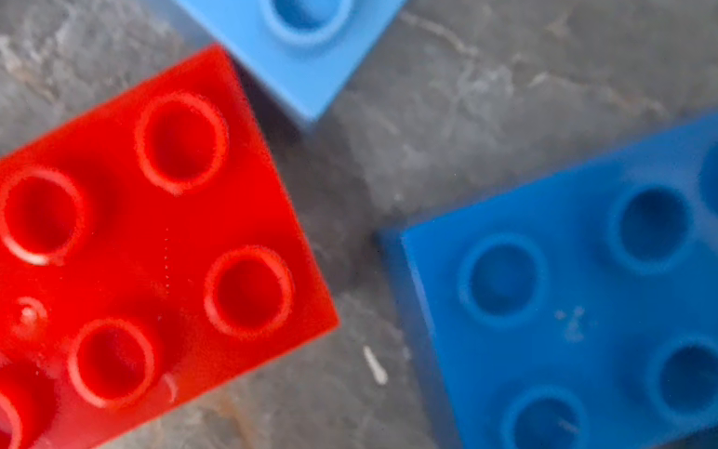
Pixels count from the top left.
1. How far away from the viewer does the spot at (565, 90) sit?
0.094 meters
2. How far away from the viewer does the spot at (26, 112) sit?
0.083 meters
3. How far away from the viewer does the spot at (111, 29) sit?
0.085 meters
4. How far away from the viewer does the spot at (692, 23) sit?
0.097 meters
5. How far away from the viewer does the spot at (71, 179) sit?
0.061 meters
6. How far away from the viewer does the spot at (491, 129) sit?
0.092 meters
